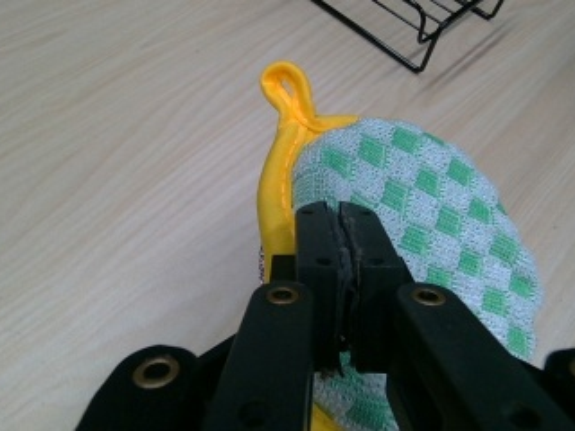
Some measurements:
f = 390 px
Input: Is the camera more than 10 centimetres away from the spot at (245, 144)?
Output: yep
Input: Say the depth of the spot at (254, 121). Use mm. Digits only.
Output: 276
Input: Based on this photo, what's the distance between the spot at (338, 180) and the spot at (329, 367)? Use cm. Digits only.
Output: 7.0
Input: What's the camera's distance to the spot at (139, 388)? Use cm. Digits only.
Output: 5.6
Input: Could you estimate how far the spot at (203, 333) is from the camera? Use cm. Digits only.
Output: 20.8
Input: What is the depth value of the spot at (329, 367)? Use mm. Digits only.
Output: 84
